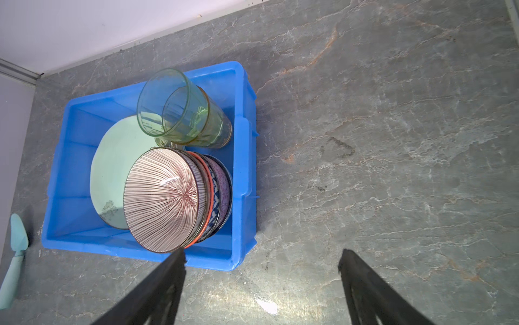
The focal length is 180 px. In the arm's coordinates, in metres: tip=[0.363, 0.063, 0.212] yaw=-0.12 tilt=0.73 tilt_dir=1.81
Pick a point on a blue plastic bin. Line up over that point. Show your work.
Blue plastic bin: at (76, 230)
Spot straight below the gripper: (299, 218)
Gap right in the image ≈ -0.404 m
Gap up in the image ≈ -0.027 m
Image right, in the arm's axes = (cos(yaw), sin(yaw)) = (cos(-0.12), sin(-0.12)) = (0.993, -0.120)
Image up, in the arm's axes = (-sin(yaw), cos(yaw)) = (0.120, 0.993)
Move = gap right · image right + gap up · image up = -0.404 · (0.993, -0.120) + (-0.027) · (0.120, 0.993) = (-0.404, 0.022) m
Target = tip + move = (0.363, 0.063) + (-0.404, 0.022) = (-0.041, 0.085) m
Distance to move = √((-0.404)² + 0.022²) = 0.405 m
Lined up to begin with (within 0.02 m)? 0.405 ≥ 0.02, so no
